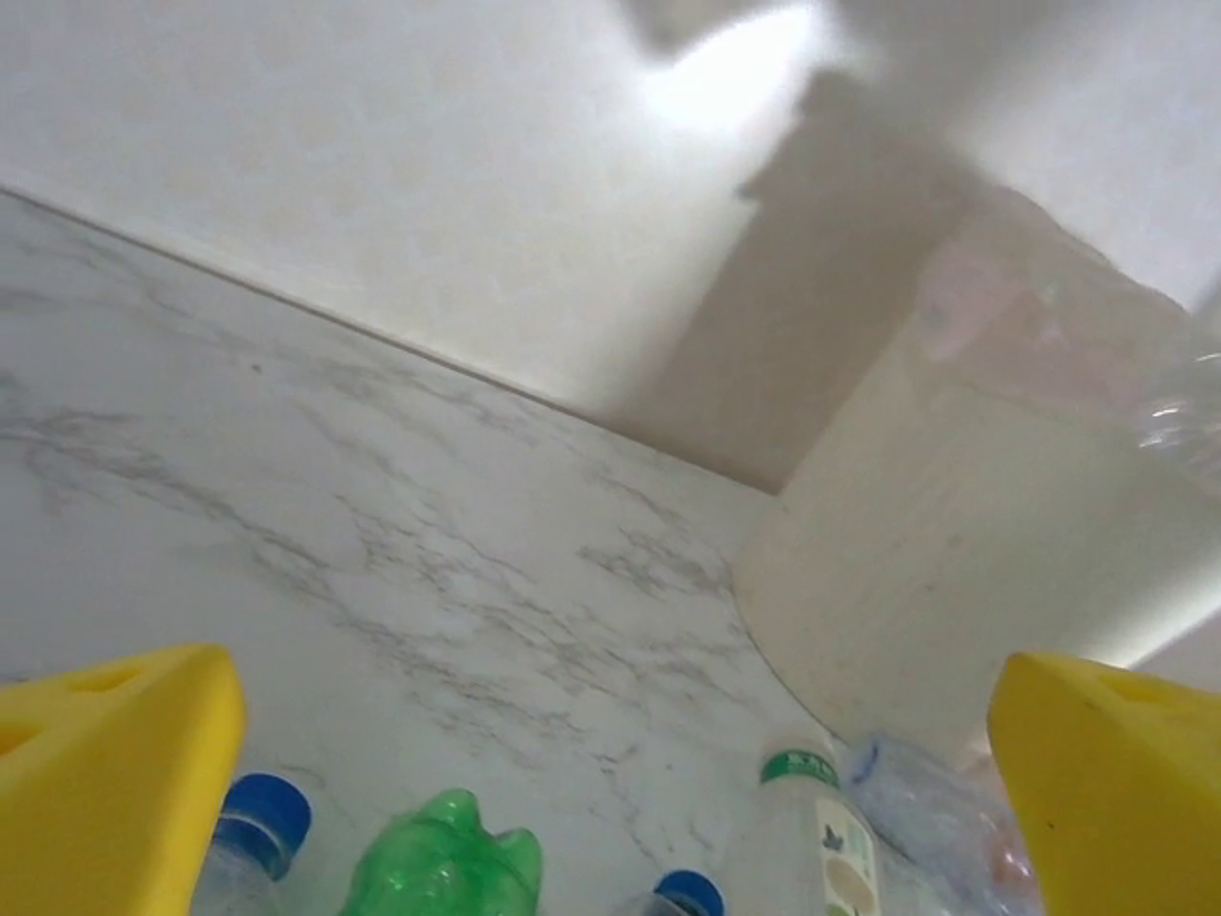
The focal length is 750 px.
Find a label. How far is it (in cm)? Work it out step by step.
Location: (790, 762)
Opposite edges: (765, 764), (835, 770)
Size in the image = √((835 - 765)² + (770 - 764)²) = 70 px
True size ≈ 3.5 cm
Depth = focal length × true size / size in the image = 750 × 3.5 / 70 = 37.5 cm
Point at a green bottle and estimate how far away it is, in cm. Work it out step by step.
Location: (434, 863)
Opposite edges: (367, 853), (540, 853)
Size in the image = 540 - 367 = 173 px
True size ≈ 5.7 cm
Depth = focal length × true size / size in the image = 750 × 5.7 / 173 = 24.7 cm
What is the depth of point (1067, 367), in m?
0.355
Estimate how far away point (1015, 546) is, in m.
0.388
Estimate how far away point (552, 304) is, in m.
0.572
